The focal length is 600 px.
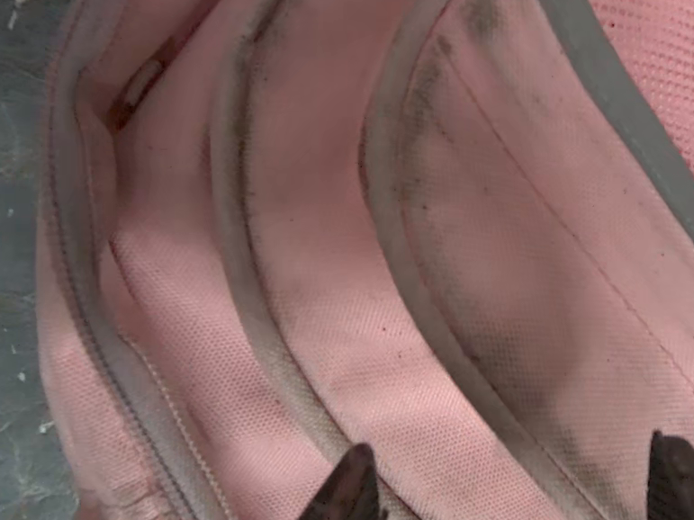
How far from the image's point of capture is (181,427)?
139 mm

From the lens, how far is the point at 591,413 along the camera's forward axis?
11.5 centimetres

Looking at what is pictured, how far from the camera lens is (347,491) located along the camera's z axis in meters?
0.089

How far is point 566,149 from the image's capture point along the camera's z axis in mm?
102

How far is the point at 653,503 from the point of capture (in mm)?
81

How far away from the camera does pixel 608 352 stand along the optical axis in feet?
0.371

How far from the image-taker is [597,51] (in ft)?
0.311

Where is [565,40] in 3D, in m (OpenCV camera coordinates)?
(0.037, -0.035, 0.094)

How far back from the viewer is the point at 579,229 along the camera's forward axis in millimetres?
107

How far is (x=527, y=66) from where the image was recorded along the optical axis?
9.7 cm
